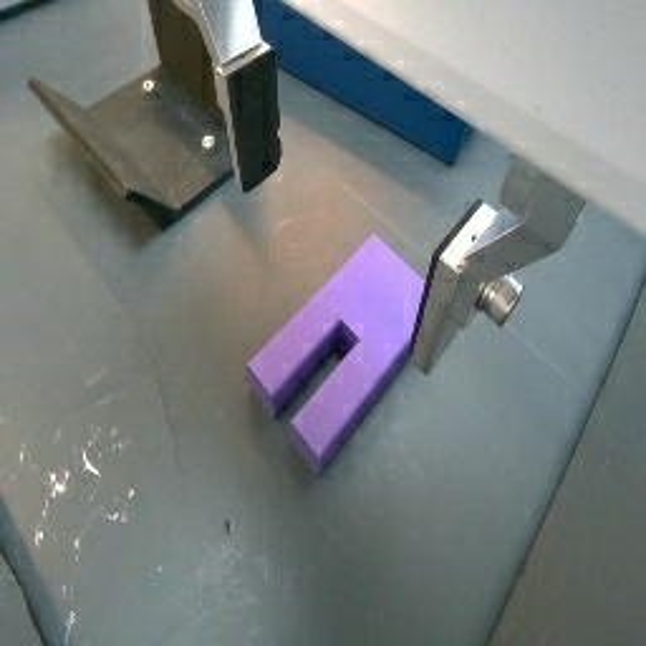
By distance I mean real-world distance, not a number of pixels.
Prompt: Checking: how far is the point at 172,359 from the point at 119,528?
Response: They're about 7.0 centimeters apart.

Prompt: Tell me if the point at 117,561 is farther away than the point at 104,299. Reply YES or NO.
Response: NO

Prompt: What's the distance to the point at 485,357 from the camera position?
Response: Depth: 23.1 centimeters.

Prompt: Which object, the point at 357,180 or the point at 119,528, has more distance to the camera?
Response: It's the point at 357,180.

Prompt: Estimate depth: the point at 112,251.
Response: That's 25.3 centimeters.

